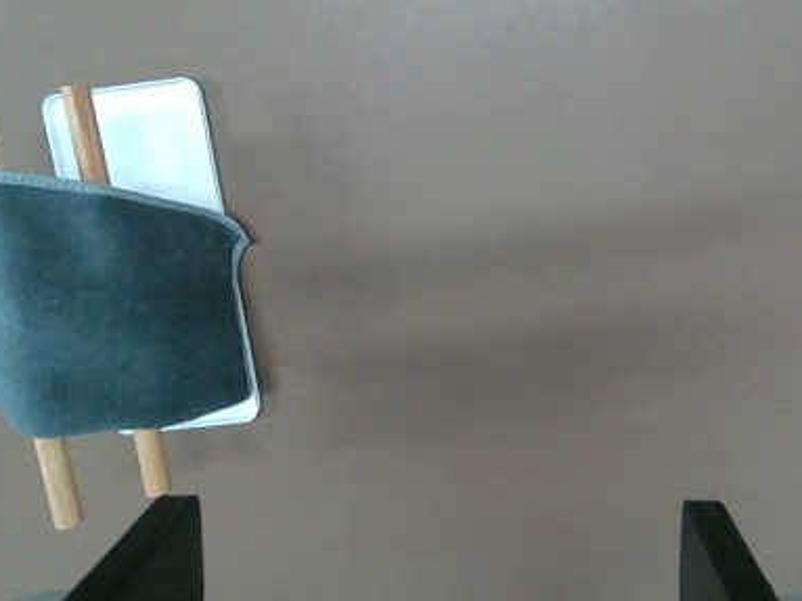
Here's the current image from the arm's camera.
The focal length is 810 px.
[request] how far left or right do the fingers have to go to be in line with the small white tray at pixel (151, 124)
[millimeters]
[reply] Left by 217 millimeters
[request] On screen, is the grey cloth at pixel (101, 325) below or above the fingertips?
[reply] Above
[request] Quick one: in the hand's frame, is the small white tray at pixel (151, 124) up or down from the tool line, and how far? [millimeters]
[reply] Up by 84 millimeters
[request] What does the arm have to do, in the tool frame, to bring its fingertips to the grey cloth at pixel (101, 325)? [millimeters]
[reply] Left by 204 millimeters / down by 25 millimeters / forward by 270 millimeters
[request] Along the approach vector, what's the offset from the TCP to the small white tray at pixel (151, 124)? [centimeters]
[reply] Approx. 37.6 centimeters
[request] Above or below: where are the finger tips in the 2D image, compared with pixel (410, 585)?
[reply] Above
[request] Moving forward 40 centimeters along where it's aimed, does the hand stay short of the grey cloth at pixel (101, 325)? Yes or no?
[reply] No
